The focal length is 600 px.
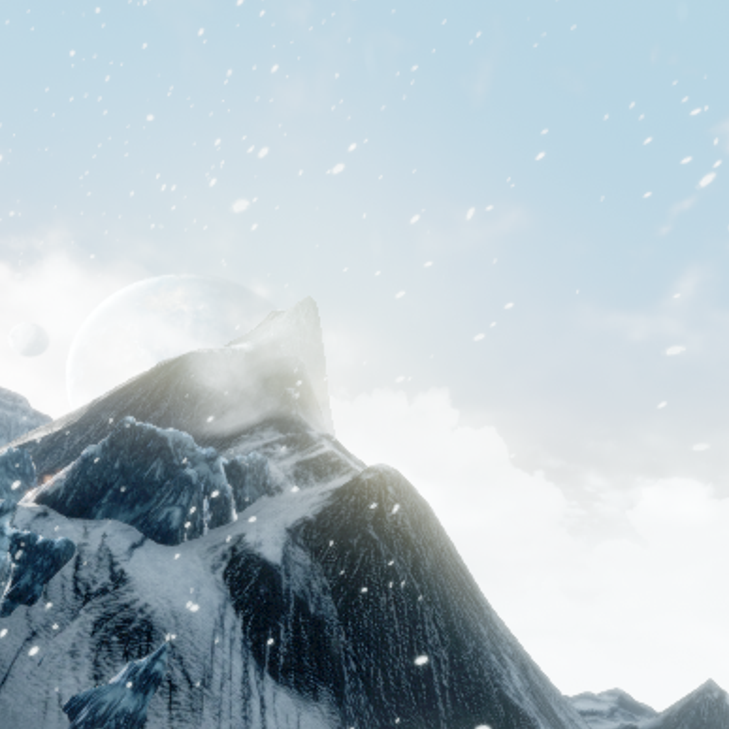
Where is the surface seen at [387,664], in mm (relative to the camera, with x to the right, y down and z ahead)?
(697, 8805, 16817)

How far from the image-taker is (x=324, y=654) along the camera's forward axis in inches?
638

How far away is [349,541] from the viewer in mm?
20584

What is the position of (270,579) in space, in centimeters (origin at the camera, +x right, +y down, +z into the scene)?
(-278, 666, 1807)

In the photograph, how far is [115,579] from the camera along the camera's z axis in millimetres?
16590

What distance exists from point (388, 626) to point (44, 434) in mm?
28107

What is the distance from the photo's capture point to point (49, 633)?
14.2m

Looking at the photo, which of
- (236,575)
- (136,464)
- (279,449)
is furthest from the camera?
(279,449)

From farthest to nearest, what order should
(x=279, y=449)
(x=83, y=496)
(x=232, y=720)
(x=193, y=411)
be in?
(x=193, y=411) > (x=279, y=449) > (x=83, y=496) > (x=232, y=720)

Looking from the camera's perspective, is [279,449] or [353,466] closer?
[353,466]

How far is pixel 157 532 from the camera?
19807 millimetres

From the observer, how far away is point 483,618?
69.2 feet

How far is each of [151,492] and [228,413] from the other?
19.4 metres

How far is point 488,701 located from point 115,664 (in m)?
10.4

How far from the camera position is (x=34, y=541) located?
1670 centimetres

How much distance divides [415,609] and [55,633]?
10025 mm

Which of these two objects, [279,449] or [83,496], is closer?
[83,496]

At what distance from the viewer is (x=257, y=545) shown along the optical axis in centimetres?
1963

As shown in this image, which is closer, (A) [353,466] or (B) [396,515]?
(B) [396,515]

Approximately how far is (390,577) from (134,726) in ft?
30.2

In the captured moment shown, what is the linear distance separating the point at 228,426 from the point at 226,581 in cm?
2162

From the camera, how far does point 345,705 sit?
15.0 meters

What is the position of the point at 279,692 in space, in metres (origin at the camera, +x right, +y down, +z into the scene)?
(-2.06, 8.27, 14.62)
